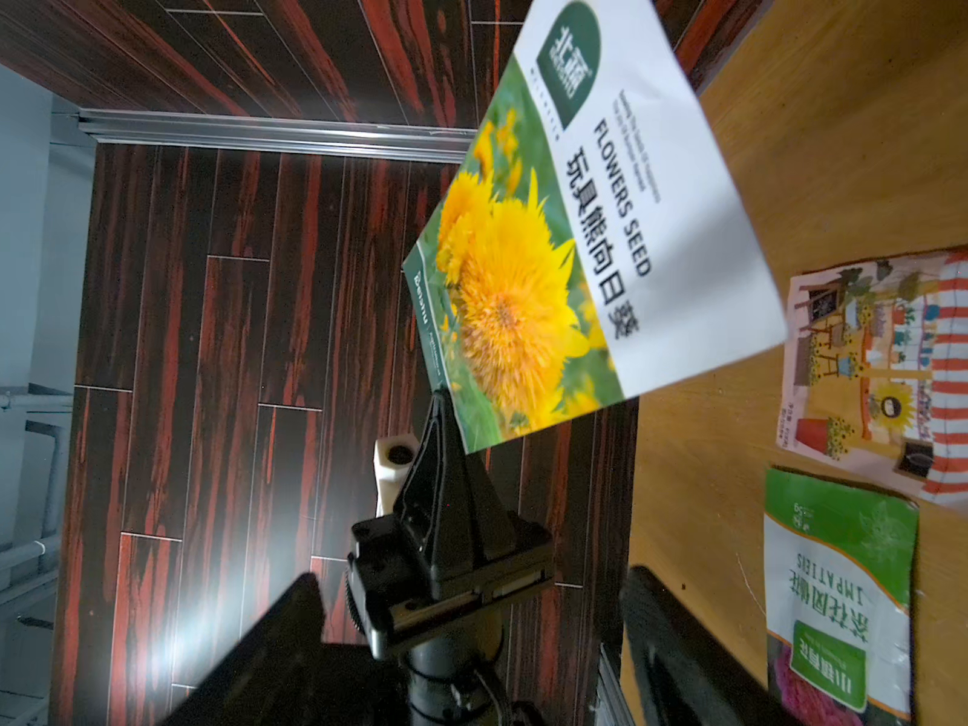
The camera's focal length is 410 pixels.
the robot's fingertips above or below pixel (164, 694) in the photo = above
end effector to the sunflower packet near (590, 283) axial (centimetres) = 4.9
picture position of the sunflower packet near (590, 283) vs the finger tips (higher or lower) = higher
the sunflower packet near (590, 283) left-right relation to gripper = right
